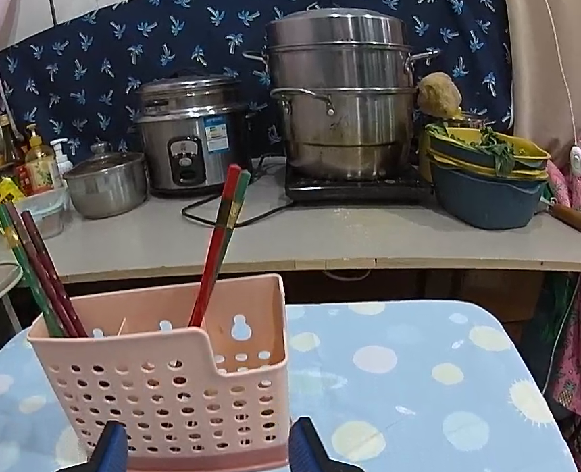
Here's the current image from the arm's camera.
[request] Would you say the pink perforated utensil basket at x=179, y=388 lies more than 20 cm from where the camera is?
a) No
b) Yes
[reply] b) Yes
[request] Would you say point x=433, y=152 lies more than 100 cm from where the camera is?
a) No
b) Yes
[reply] a) No
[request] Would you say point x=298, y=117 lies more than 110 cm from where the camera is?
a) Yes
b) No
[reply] b) No
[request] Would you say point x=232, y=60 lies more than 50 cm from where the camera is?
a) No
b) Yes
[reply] b) Yes
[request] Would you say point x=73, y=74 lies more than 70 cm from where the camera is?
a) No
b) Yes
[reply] b) Yes
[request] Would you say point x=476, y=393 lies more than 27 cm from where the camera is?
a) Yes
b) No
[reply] a) Yes
